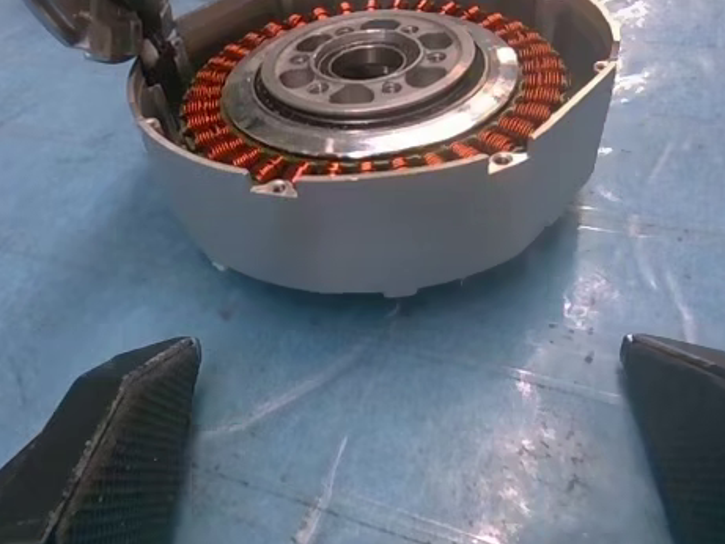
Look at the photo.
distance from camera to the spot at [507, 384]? around 0.11 meters
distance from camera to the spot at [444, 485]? around 0.09 meters
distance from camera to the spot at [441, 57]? around 0.12 meters
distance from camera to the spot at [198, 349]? around 0.11 meters
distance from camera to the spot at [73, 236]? around 0.14 meters
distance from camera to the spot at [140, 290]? around 0.13 meters
